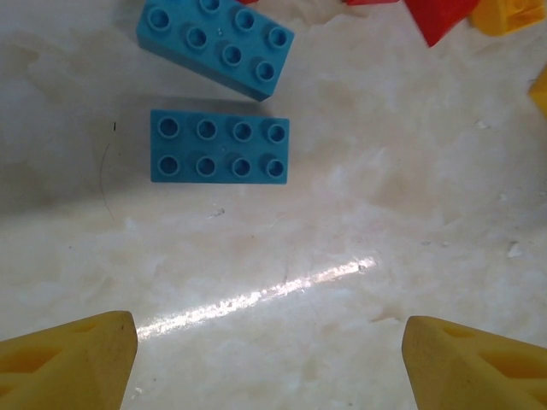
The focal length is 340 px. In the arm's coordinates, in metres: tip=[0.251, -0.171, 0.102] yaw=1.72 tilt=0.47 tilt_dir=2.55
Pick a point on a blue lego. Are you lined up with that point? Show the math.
Blue lego: pixel (197, 147)
Going straight down, the gripper lands at: (215, 253)
Offset right in the picture ~ -0.011 m
Offset up in the picture ~ 0.054 m
Picture right, in the arm's axes = (cos(yaw), sin(yaw)) = (cos(1.72), sin(1.72)) = (-0.149, 0.989)
Picture up, in the arm's axes = (-sin(yaw), cos(yaw)) = (-0.989, -0.149)
Move = offset right * picture right + offset up * picture up = -0.011 * (-0.149, 0.989) + 0.054 * (-0.989, -0.149) = (-0.052, -0.019) m
New position = tip + move = (0.251, -0.171) + (-0.052, -0.019) = (0.199, -0.190) m
Length of the move = sqrt((-0.052)**2 + (-0.019)**2) = 0.055 m
Lined up (within 0.02 m)? 0.055 >= 0.02, so no
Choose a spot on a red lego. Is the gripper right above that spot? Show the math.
Red lego: pixel (436, 16)
Going straight down, the gripper lands at: (215, 253)
Offset right in the picture ~ 0.117 m
Offset up in the picture ~ 0.127 m
Picture right, in the arm's axes = (cos(yaw), sin(yaw)) = (cos(1.72), sin(1.72)) = (-0.149, 0.989)
Picture up, in the arm's axes = (-sin(yaw), cos(yaw)) = (-0.989, -0.149)
Move = offset right * picture right + offset up * picture up = 0.117 * (-0.149, 0.989) + 0.127 * (-0.989, -0.149) = (-0.143, 0.097) m
New position = tip + move = (0.251, -0.171) + (-0.143, 0.097) = (0.108, -0.074) m
Length of the move = sqrt((-0.143)**2 + 0.097**2) = 0.173 m
Lined up (within 0.02 m)? 0.173 >= 0.02, so no
